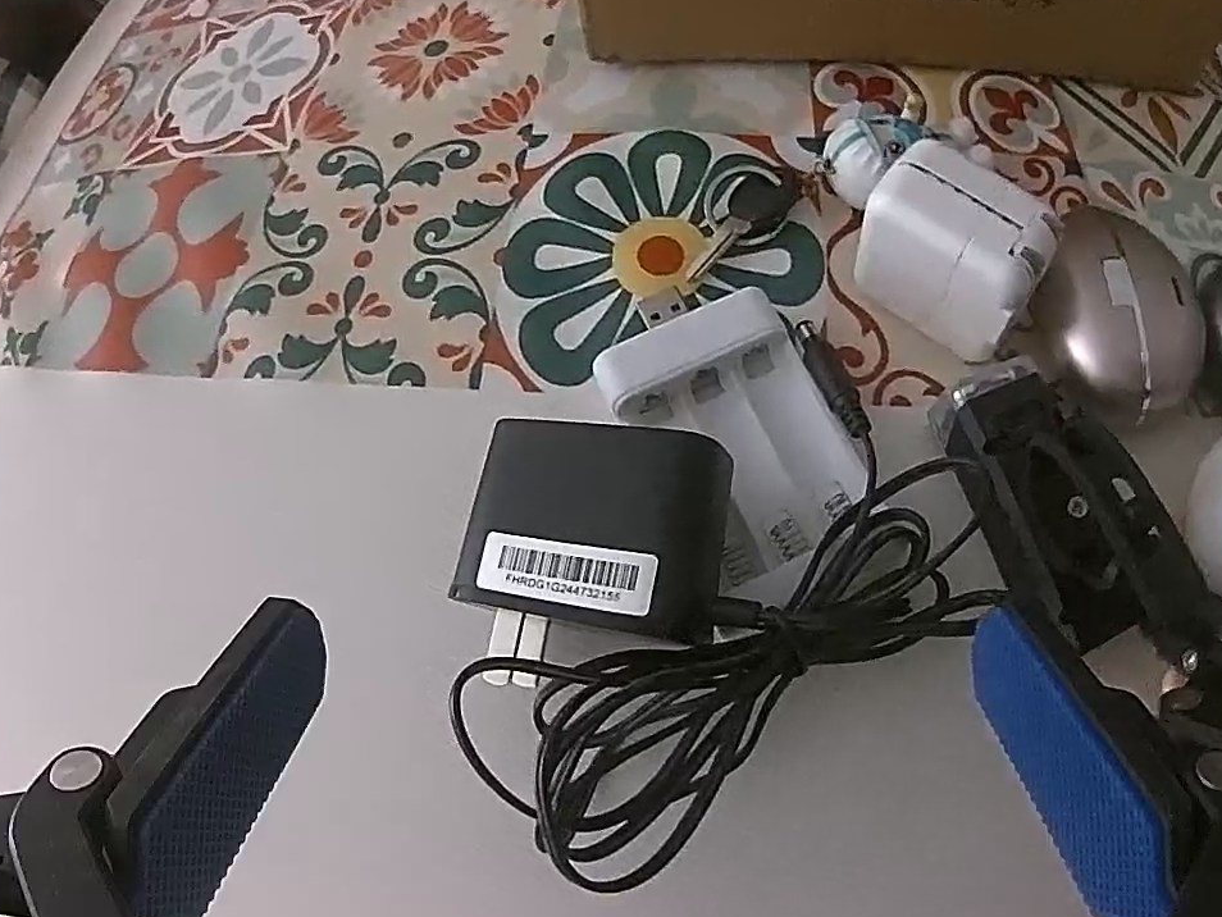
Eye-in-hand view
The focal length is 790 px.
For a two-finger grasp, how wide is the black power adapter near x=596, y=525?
Around 52 millimeters
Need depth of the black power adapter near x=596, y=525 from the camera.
Around 151 millimeters
